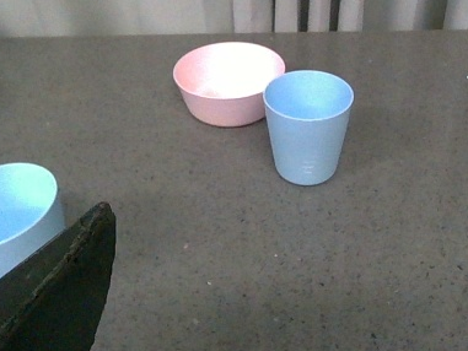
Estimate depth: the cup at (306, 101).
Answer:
46 centimetres
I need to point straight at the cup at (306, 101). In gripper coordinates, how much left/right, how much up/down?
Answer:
2 centimetres right and 16 centimetres down
